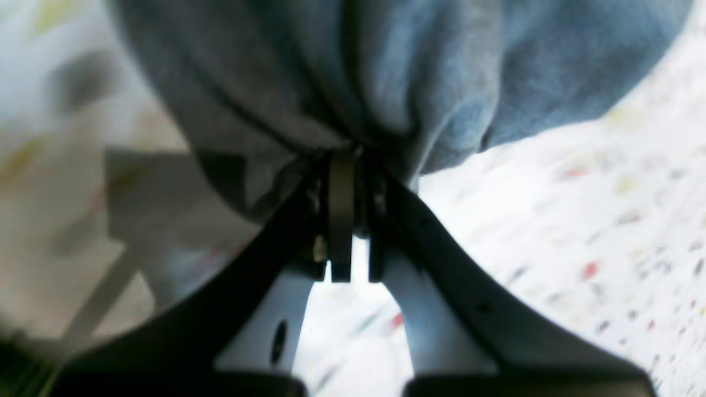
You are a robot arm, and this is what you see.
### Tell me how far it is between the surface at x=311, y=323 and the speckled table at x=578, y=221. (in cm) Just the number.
14.4

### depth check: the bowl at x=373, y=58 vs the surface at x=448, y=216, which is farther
can't see any bowl

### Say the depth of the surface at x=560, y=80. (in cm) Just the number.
11.9

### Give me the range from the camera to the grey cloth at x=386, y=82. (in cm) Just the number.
10.4

